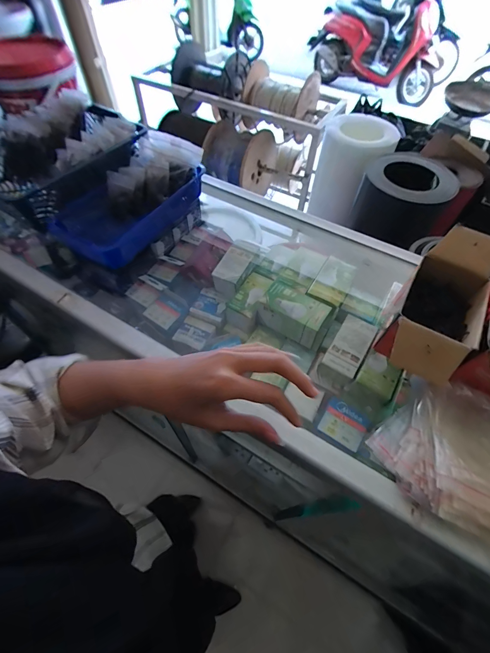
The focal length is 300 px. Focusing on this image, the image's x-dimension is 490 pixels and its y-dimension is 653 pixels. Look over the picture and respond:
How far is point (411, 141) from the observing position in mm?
1320

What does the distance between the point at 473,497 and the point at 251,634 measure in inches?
69.94

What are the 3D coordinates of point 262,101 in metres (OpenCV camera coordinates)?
(0.079, -1.005, 1.337)

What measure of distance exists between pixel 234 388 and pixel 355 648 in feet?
5.556

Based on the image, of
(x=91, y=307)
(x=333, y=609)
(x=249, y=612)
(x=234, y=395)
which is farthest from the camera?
(x=249, y=612)

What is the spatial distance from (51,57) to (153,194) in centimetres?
81.9

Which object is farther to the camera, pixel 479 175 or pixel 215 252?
pixel 479 175

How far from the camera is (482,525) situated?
0.261 metres

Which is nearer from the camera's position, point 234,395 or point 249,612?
point 234,395

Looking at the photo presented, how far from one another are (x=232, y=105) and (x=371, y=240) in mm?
1242

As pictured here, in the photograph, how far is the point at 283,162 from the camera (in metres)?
1.871

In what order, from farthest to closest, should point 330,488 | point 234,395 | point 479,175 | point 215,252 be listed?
point 479,175 > point 215,252 > point 330,488 > point 234,395

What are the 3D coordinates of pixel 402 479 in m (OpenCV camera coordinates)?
(0.156, 0.152, 0.297)

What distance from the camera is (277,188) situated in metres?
2.151

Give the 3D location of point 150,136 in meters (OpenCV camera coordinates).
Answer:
(-0.167, -0.336, 0.528)

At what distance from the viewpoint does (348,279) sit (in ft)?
1.894

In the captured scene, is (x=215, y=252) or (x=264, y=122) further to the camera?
(x=264, y=122)

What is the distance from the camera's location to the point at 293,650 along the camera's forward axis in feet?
4.385

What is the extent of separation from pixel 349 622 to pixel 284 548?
377 mm

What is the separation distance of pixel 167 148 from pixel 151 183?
9.3cm

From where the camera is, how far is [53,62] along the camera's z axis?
92.0 centimetres

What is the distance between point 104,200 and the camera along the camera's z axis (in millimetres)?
506

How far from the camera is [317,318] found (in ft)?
1.646
